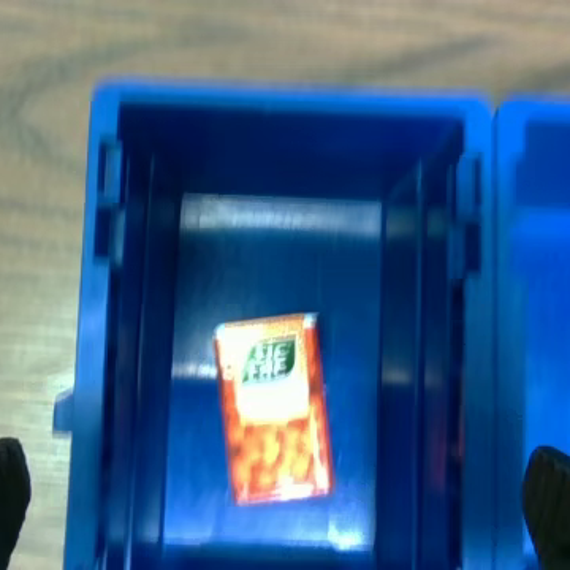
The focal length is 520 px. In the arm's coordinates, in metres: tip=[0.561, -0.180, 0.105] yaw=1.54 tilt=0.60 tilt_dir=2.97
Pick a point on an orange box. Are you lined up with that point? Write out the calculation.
Orange box: pixel (274, 407)
Spot straight below the gripper: (256, 421)
Gap right in the image ≈ 0.006 m
Gap up in the image ≈ 0.005 m
Image right, in the arm's axes = (cos(yaw), sin(yaw)) = (cos(1.54), sin(1.54)) = (0.031, 1.000)
Image up, in the arm's axes = (-sin(yaw), cos(yaw)) = (-1.000, 0.031)
Move = gap right × image right + gap up × image up = 0.006 × (0.031, 1.000) + 0.005 × (-1.000, 0.031) = (-0.005, 0.006) m
Goal = tip + move = (0.561, -0.180) + (-0.005, 0.006) = (0.556, -0.174) m
Distance to move = √((-0.005)² + 0.006²) = 0.008 m
Lined up (within 0.02 m)? 0.008 < 0.02, so yes
